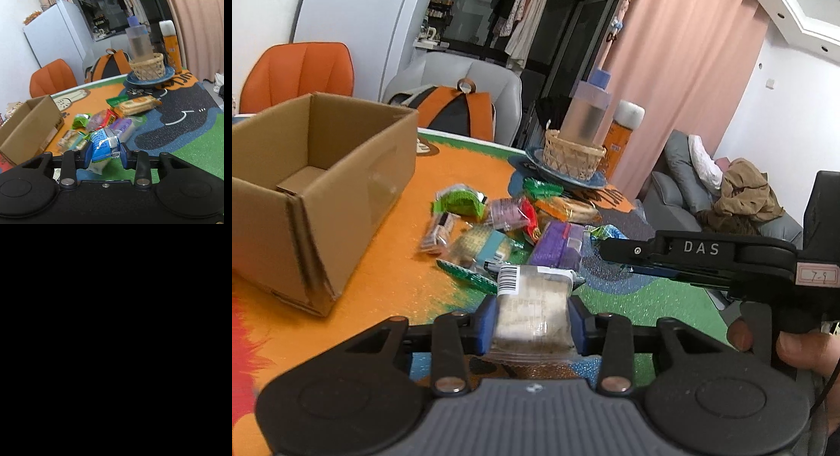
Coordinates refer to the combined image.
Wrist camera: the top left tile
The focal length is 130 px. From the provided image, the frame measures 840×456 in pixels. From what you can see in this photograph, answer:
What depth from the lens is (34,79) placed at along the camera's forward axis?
3.541 feet

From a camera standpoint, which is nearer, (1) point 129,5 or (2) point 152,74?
(2) point 152,74

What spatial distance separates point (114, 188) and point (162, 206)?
24mm

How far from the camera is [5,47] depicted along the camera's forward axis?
76.8cm

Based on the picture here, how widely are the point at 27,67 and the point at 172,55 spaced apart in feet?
4.187

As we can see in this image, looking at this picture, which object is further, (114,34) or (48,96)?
(114,34)

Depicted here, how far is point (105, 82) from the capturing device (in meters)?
0.538

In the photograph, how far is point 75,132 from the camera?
0.305 metres

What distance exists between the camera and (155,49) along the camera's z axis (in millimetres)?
2443

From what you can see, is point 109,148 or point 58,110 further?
point 58,110

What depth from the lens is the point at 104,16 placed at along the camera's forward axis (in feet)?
8.080

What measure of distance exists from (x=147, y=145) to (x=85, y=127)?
171 millimetres

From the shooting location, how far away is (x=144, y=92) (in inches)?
14.56

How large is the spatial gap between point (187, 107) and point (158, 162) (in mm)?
226

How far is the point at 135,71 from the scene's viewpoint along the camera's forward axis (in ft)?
1.250

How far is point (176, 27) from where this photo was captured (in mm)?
1105

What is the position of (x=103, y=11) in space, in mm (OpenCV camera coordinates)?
(-174, -2529, 2518)

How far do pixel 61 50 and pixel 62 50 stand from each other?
0.049ft

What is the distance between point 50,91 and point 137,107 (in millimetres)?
1108

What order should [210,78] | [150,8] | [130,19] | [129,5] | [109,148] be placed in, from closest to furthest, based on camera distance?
[109,148] < [130,19] < [210,78] < [129,5] < [150,8]

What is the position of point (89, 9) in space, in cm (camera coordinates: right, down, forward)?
(-42.6, -209.9, 197.9)

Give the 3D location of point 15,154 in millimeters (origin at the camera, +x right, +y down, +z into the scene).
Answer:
(-211, 95, 213)

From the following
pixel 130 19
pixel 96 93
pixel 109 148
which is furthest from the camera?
pixel 96 93
